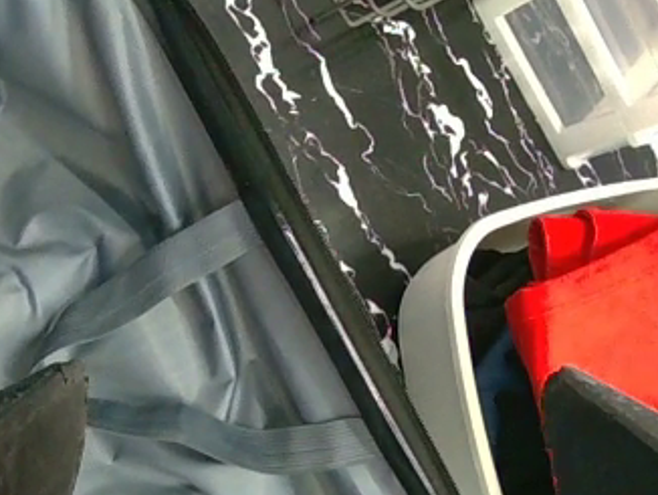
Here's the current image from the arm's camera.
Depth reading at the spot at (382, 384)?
35.0 centimeters.
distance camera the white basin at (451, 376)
45.2 centimeters.
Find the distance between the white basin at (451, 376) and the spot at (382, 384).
11.3 centimeters.
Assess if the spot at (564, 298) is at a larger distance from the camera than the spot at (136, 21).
Yes.
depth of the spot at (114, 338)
36.8 centimeters.
